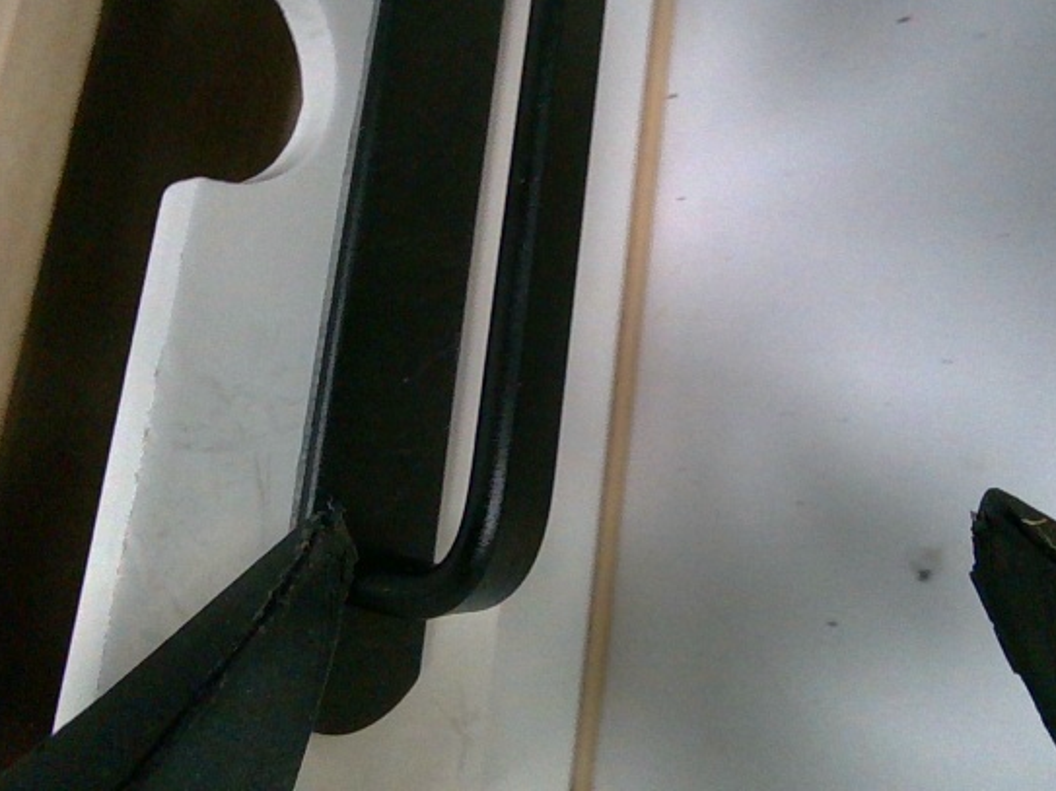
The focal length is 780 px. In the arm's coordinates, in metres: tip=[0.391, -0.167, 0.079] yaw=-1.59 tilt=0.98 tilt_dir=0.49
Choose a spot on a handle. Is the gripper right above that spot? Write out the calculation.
Handle: pixel (531, 247)
Spot straight below the gripper: (914, 538)
Error right in the image ≈ -0.015 m
Error up in the image ≈ 0.038 m
Image right, in the arm's axes = (cos(yaw), sin(yaw)) = (cos(-1.59), sin(-1.59)) = (-0.019, -1.000)
Image up, in the arm's axes = (-sin(yaw), cos(yaw)) = (1.000, -0.019)
Move = error right × image right + error up × image up = -0.015 × (-0.019, -1.000) + 0.038 × (1.000, -0.019) = (0.038, 0.014) m
Goal = tip + move = (0.391, -0.167) + (0.038, 0.014) = (0.429, -0.153) m
Length of the move = √(0.038² + 0.014²) = 0.040 m
Lined up (within 0.02 m)? 0.040 ≥ 0.02, so no
